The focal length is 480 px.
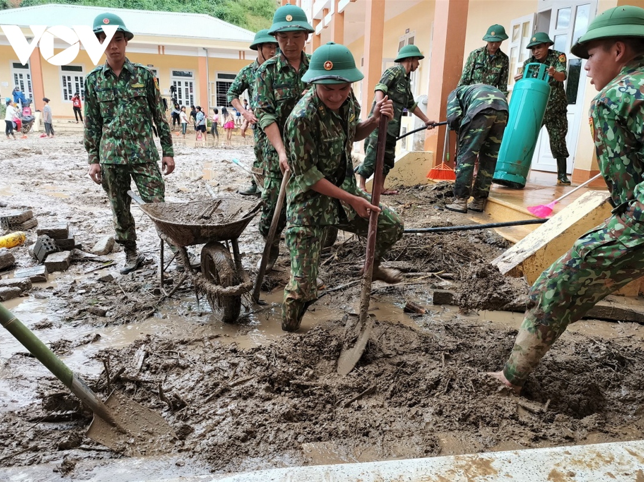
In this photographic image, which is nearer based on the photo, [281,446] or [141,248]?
[281,446]

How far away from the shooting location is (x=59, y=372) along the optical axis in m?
2.05

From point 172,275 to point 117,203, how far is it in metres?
0.86

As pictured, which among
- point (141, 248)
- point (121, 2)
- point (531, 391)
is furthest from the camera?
point (121, 2)

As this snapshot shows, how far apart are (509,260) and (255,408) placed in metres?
2.60

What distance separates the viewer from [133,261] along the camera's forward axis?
482 cm

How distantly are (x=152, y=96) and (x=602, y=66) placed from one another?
3831mm

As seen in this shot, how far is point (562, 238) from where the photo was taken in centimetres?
384

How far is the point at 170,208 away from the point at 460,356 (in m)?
2.57

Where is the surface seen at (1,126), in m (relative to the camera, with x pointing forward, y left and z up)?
(22.70, 14.81, 5.31)

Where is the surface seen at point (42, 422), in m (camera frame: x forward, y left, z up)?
(2.34, 1.33, -0.87)

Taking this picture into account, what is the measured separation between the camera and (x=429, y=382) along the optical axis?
2528 mm

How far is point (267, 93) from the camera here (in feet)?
13.2

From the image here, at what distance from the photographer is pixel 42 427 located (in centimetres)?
230

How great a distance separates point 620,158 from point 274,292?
290 cm

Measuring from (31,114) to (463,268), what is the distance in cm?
2458

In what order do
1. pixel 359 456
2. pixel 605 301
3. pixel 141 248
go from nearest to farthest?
1. pixel 359 456
2. pixel 605 301
3. pixel 141 248

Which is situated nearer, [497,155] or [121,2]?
[497,155]

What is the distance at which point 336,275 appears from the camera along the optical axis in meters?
4.58

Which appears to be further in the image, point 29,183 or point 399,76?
point 29,183

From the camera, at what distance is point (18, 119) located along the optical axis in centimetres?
2102

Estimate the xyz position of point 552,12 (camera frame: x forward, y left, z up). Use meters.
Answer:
(8.33, -4.04, 4.01)

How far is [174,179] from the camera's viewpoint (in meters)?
10.7
